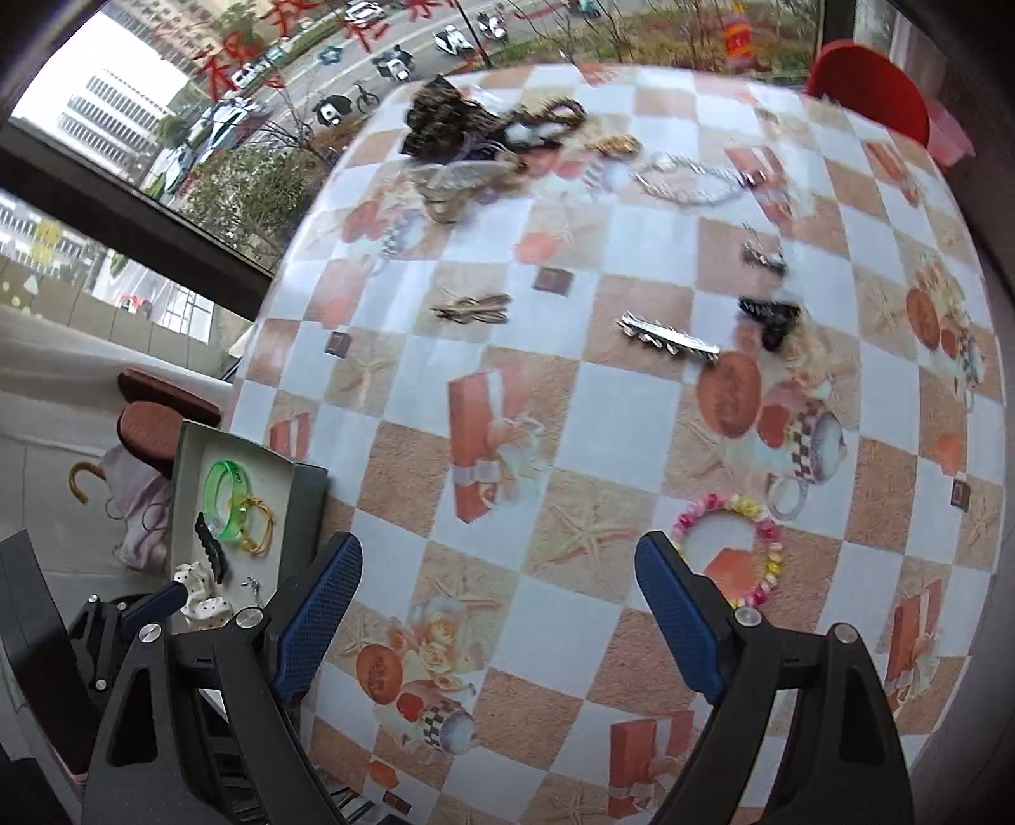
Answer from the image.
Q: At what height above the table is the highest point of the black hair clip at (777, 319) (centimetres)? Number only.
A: 1.8
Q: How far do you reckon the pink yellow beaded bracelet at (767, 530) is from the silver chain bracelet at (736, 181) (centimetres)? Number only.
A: 25.9
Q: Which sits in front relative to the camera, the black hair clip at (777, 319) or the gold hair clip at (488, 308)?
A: black hair clip
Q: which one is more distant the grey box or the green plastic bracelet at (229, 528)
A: green plastic bracelet
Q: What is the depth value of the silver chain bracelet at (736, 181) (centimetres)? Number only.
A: 21.6
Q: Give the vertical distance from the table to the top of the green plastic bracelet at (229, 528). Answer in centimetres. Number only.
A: 2.6
